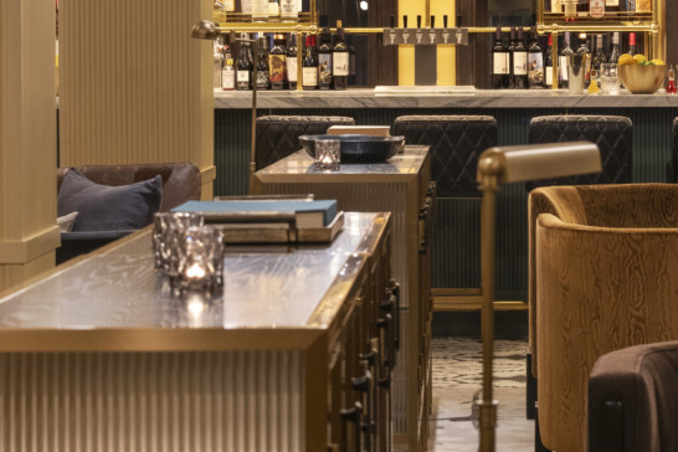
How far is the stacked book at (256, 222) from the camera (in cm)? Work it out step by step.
Edge pixels: (170, 210), (338, 205)
Physical size ≈ 30.9 cm
Size in the image = √((338 − 170)² + (210 − 205)²) = 168 px
Focal length ≈ 1450 px
Distance from the camera = focal length × physical size ÷ size in the image = 1450 × 30.9 ÷ 168 = 266.7 cm
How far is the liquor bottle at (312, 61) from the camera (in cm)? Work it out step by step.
Edge pixels: (311, 34), (310, 90)
Physical size ≈ 33.0 cm
Size in the image = √((311 − 310)² + (90 − 34)²) = 56 px
Distance from the camera = focal length × physical size ÷ size in the image = 1450 × 33.0 ÷ 56 = 854.5 cm
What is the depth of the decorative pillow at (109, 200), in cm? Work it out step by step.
Edge pixels: (56, 198), (158, 208)
Physical size ≈ 33.6 cm
Size in the image = √((158 − 56)² + (208 − 198)²) = 102 px
Distance from the camera = focal length × physical size ÷ size in the image = 1450 × 33.6 ÷ 102 = 477.6 cm
